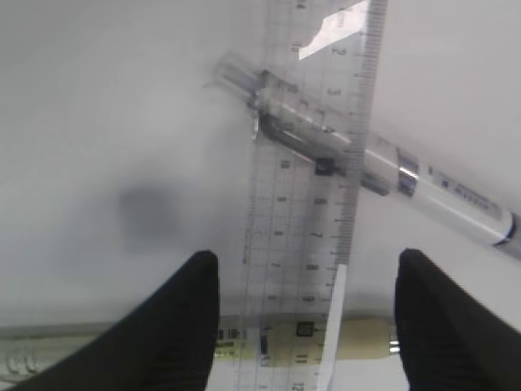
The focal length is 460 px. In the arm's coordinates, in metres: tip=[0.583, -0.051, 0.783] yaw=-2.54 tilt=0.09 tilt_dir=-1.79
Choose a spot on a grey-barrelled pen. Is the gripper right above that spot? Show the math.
Grey-barrelled pen: pixel (449, 200)
Going straight down, the gripper lands at: (304, 255)
Error right in the image ≈ 0.040 m
Error up in the image ≈ 0.017 m
Image right, in the arm's axes = (cos(yaw), sin(yaw)) = (cos(-2.54), sin(-2.54)) = (-0.824, -0.566)
Image up, in the arm's axes = (-sin(yaw), cos(yaw)) = (0.566, -0.824)
Move = error right · image right + error up · image up = 0.040 · (-0.824, -0.566) + 0.017 · (0.566, -0.824) = (-0.023, -0.037) m
New position = tip + move = (0.583, -0.051) + (-0.023, -0.037) = (0.560, -0.088) m
Length of the move = √((-0.023)² + (-0.037)²) = 0.044 m
Lined up (within 0.02 m)? 0.044 ≥ 0.02, so no
